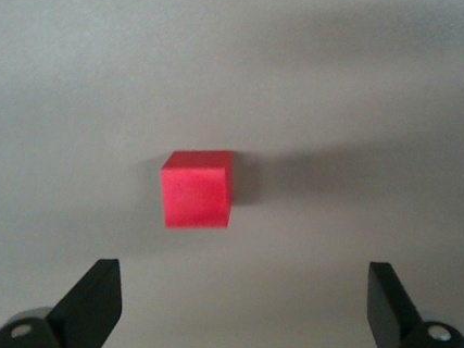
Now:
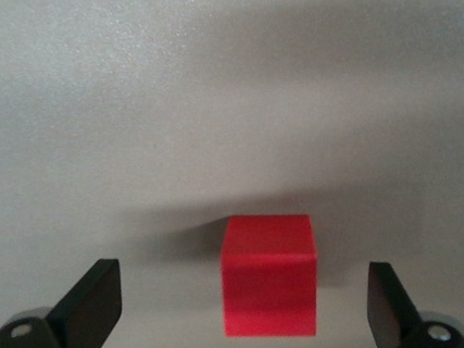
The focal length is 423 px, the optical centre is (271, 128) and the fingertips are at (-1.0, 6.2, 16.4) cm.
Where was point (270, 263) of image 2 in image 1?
[194, 174]
